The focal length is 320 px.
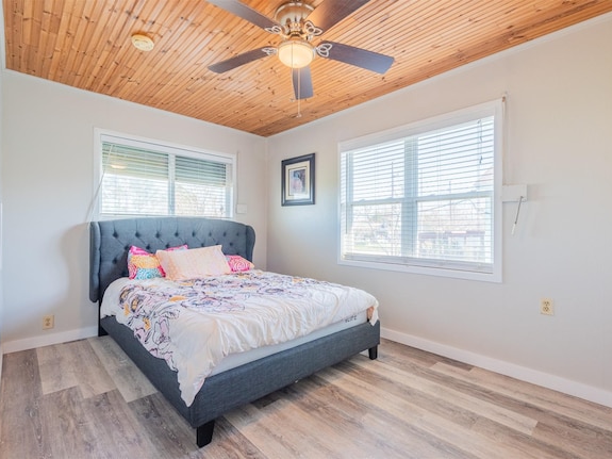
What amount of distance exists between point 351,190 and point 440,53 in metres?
1.59

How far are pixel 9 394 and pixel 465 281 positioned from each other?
345 centimetres

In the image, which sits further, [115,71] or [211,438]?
[115,71]

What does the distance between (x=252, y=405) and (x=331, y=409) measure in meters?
0.52

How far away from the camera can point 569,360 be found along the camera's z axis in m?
2.17

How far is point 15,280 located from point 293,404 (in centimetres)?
276

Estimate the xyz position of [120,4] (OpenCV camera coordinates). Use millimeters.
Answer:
(-1147, -1394, 2008)

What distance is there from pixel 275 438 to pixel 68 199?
299 cm

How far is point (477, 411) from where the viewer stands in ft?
6.49

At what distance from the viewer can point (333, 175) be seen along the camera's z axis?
3841 millimetres

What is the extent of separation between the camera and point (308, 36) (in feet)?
6.55

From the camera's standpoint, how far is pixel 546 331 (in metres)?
2.27

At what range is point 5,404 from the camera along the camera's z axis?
6.79 ft

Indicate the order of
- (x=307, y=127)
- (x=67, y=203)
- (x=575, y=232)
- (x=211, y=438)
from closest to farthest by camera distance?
(x=211, y=438), (x=575, y=232), (x=67, y=203), (x=307, y=127)

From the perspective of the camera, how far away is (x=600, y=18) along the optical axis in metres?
2.04

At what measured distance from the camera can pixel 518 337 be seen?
2.40 metres

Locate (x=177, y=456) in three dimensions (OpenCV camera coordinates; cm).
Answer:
(-65, 115, 163)

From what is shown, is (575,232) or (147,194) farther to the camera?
(147,194)

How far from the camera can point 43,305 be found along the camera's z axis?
121 inches

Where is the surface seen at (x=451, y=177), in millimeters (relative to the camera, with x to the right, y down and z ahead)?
(1297, -463, 2785)

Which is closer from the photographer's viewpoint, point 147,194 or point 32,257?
point 32,257

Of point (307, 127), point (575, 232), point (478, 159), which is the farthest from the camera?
point (307, 127)

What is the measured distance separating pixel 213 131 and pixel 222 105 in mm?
716
